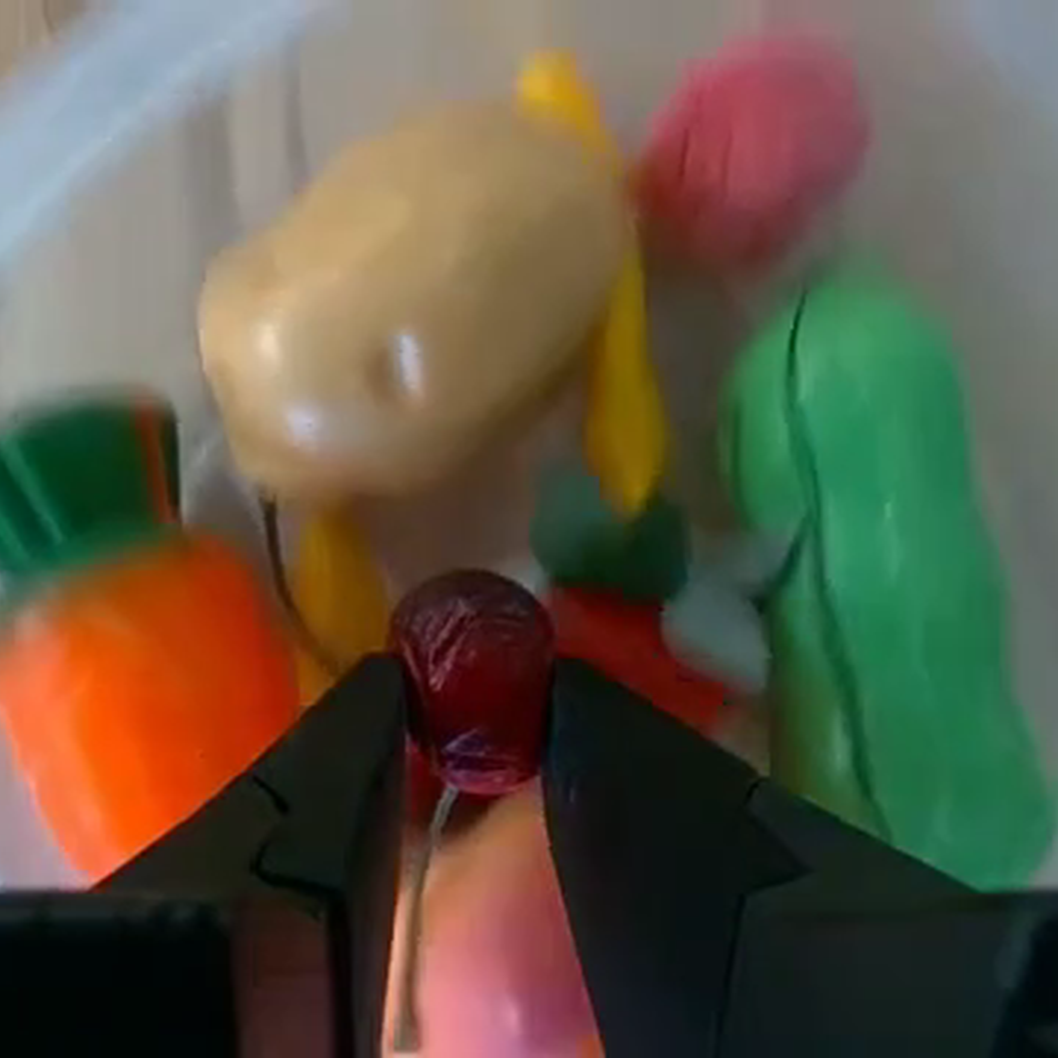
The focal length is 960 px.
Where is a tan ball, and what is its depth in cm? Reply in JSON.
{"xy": [409, 310], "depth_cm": 11.6}
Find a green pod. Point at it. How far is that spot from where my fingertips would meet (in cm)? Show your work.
Where the fingertips would meet: pixel (489, 702), depth ≈ 11.0 cm
Green pod: pixel (880, 589), depth ≈ 11.7 cm
Ahead = object depth - fingertip depth = 11.7 - 11.0 = 0.7 cm
Right of the fingertips ≈ 4.9 cm
Down from the fingertips ≈ -1.3 cm
Distance = sqrt(ahead^2 + right^2 + down^2) = sqrt(0.7^2 + 4.9^2 + (-1.3)^2) = 5.1 cm
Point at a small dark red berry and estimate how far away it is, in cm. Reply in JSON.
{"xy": [471, 665], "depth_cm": 9.8}
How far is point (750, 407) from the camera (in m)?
0.12
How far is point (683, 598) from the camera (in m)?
0.13
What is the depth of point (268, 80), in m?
0.16
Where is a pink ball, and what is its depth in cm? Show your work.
Pixel: (747, 133)
Edges: (675, 91), (822, 209)
Size in the image = sqrt((822 - 675)^2 + (209 - 91)^2) = 189 px
Real size ≈ 2.6 cm
Depth = focal length * real size / size in the image = 960 * 2.6 / 189 = 13.2 cm
